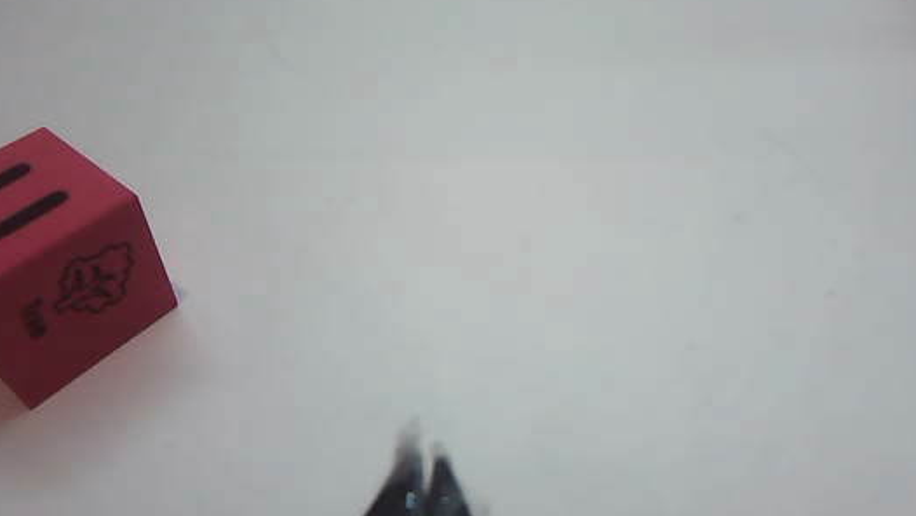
**Report fingertip-to-red block range. Roughly is fine.**
169 mm

